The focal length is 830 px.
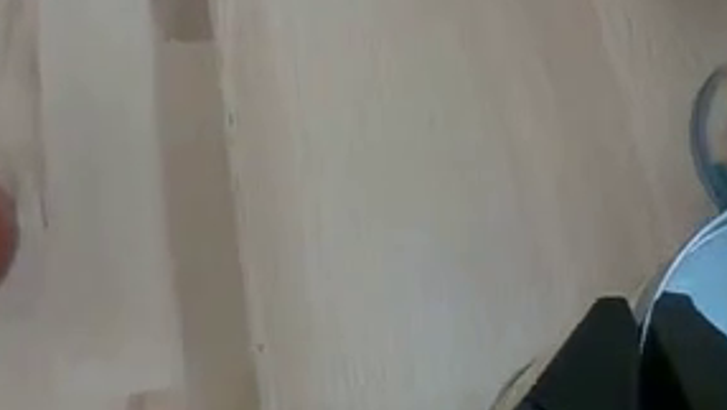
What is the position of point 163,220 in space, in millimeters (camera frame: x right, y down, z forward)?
(-78, 6, 360)

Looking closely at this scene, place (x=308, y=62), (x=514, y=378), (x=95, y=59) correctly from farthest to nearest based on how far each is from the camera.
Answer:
(x=95, y=59) > (x=308, y=62) > (x=514, y=378)

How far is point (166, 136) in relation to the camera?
37.4cm

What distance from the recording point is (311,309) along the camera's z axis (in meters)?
0.197

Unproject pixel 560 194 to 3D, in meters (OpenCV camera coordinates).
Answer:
(0.052, -0.003, 0.212)

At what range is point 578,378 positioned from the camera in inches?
3.00

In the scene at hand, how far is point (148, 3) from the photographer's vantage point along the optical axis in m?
0.397

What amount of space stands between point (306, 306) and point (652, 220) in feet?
0.302

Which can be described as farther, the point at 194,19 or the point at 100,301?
the point at 194,19

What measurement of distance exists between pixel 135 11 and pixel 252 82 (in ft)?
0.657

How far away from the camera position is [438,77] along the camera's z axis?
22.2cm

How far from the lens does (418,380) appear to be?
0.192 metres

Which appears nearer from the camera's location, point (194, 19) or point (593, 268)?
point (593, 268)

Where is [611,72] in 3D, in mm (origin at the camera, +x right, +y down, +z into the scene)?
(71, -38, 227)

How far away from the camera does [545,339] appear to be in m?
0.197

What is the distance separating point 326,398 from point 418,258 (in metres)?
0.039

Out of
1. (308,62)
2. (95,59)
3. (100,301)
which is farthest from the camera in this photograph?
(95,59)

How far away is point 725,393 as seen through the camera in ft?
0.232

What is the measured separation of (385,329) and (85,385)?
178 millimetres

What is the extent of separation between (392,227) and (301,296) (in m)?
0.027

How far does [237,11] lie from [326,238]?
0.066m

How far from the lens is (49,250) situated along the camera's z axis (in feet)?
1.154

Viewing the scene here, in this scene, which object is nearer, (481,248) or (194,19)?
(481,248)
